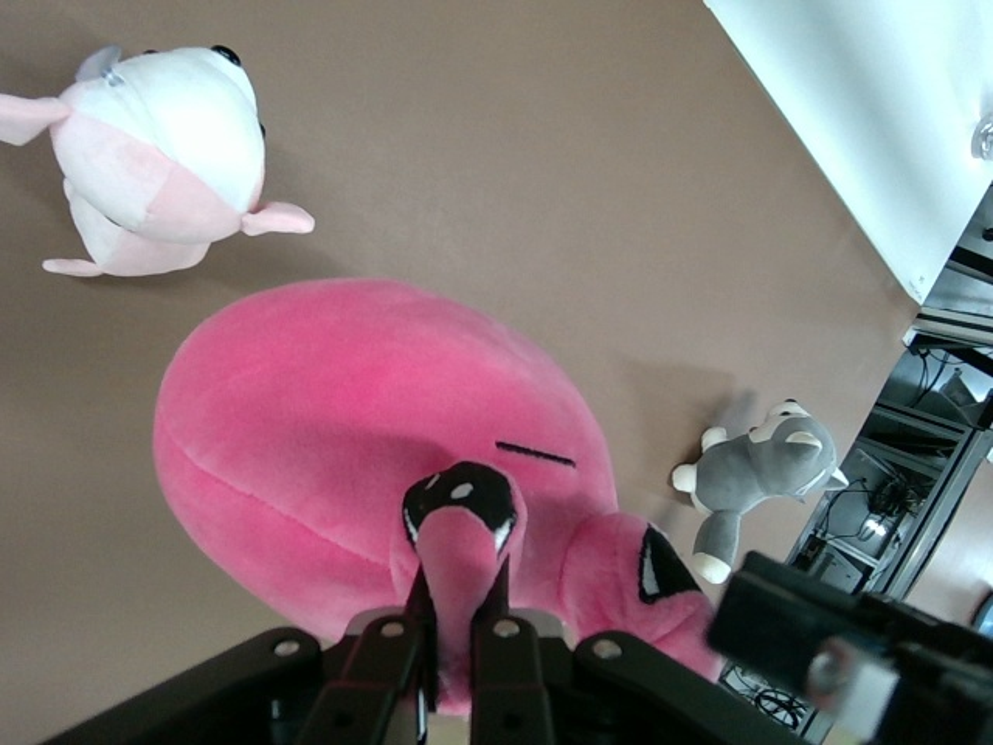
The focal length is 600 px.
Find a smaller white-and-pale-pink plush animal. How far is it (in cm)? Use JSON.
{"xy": [157, 131], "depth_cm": 29.9}
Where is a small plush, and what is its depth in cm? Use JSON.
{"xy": [787, 457], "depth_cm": 74.8}
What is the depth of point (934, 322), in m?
1.081
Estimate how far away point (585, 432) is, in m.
0.211
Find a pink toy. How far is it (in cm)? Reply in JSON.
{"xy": [357, 430], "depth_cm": 18.5}
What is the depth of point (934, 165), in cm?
95.5
